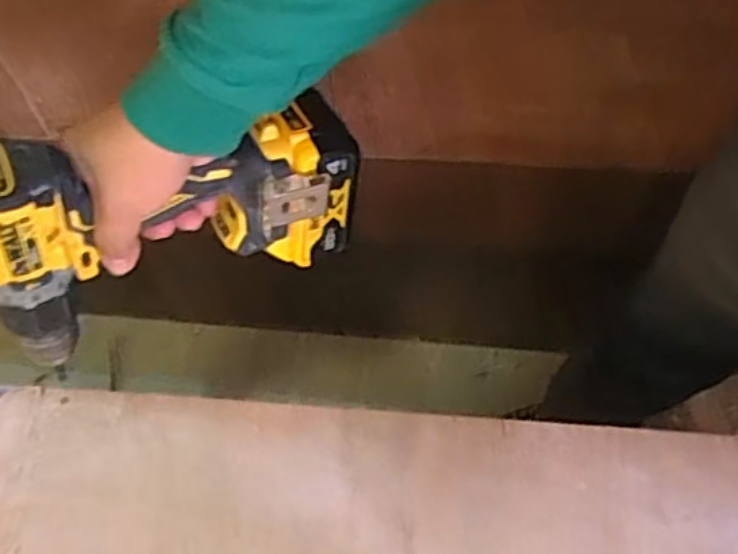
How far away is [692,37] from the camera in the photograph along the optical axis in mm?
660

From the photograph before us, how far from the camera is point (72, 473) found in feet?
1.96

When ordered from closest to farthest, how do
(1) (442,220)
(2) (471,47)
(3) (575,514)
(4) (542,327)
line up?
(3) (575,514) < (2) (471,47) < (1) (442,220) < (4) (542,327)

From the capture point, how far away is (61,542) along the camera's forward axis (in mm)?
573

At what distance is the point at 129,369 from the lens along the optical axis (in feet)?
4.23

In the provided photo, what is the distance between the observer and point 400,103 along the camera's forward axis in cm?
76.3

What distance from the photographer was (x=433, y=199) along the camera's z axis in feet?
3.26

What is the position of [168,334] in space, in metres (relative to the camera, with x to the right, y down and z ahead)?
(-0.333, 0.095, 1.292)

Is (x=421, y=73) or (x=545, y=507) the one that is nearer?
(x=545, y=507)

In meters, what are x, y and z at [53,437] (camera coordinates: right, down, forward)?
(-0.248, 0.126, 0.611)

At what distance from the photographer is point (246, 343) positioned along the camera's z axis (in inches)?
50.86

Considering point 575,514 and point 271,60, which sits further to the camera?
point 575,514

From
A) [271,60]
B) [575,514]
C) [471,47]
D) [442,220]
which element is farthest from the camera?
[442,220]

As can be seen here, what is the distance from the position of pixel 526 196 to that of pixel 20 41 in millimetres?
584

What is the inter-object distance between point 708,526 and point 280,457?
31.3 centimetres

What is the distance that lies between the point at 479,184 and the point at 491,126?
0.604 ft

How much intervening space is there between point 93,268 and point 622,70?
48.2 cm

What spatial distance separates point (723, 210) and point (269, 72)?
0.35 m

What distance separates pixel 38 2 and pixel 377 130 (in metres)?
0.34

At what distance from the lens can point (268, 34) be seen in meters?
0.40

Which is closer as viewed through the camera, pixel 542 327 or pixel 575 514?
pixel 575 514

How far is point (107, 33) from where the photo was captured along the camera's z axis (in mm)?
718

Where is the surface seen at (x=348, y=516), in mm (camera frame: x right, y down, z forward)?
(-15, 176, 572)
